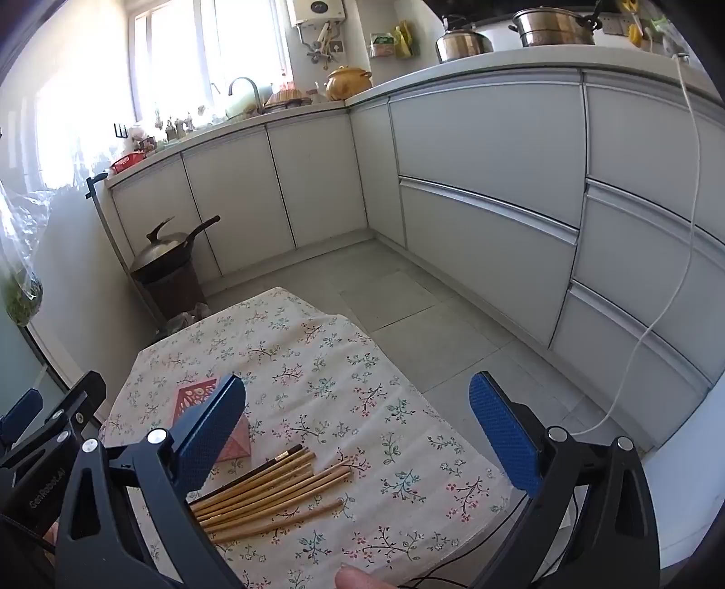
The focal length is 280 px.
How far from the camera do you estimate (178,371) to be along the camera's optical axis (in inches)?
18.82

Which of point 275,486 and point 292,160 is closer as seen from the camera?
point 275,486

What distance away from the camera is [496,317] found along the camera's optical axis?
80.7cm

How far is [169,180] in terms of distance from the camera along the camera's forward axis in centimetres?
94.4

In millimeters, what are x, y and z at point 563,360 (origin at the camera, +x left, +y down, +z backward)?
(-530, 156, -568)

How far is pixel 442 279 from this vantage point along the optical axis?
1048 mm

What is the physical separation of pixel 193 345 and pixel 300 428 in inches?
13.81

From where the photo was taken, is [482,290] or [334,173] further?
[334,173]

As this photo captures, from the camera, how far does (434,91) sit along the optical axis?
601 mm

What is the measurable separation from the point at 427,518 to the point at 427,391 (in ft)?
1.512

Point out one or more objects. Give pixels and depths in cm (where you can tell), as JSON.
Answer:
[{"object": "holder", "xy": [190, 398]}, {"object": "chopsticks", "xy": [276, 491], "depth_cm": 27.6}]

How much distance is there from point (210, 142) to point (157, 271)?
59.7 cm

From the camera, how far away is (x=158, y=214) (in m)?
0.987

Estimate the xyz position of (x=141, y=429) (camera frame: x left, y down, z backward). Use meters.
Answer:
(0.407, 0.243, -0.364)

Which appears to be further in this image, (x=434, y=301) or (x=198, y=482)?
(x=434, y=301)

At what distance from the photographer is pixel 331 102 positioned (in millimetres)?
1051

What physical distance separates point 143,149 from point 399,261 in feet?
5.579

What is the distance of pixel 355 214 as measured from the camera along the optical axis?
1405 millimetres
